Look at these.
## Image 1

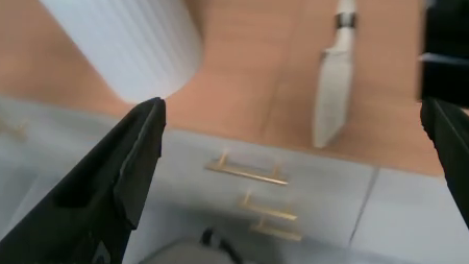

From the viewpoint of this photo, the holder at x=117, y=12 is 0.371 m away.
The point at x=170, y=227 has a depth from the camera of 1.312 m.
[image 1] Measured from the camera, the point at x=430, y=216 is 0.585 m away.
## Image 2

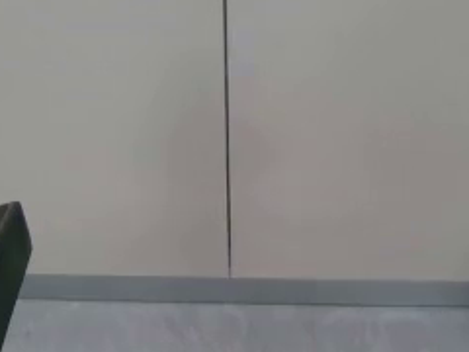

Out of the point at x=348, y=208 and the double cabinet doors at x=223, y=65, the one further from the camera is the point at x=348, y=208.
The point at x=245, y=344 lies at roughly 0.952 m from the camera.
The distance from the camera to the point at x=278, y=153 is 0.774 m.
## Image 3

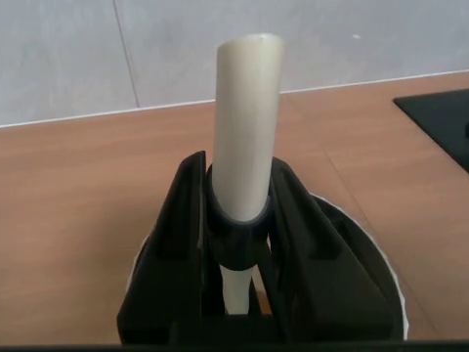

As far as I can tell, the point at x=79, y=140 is 0.560 m from the camera.
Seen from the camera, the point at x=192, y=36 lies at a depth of 0.582 m.
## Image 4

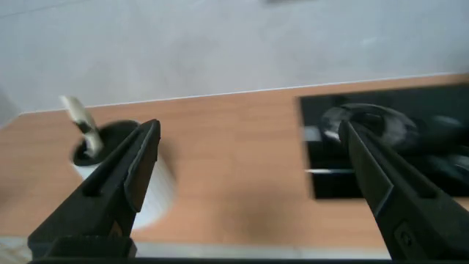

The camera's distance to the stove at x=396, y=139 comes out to 0.616 m.
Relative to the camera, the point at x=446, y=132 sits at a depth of 0.611 m.
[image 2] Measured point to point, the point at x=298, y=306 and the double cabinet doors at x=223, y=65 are 0.458 m apart.
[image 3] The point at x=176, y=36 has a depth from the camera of 0.574 m.
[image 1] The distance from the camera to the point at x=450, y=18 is 0.478 m.
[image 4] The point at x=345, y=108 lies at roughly 0.738 m from the camera.
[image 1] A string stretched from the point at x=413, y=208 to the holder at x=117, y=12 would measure 0.531 m.
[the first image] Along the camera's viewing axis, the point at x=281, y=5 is 0.566 m out.
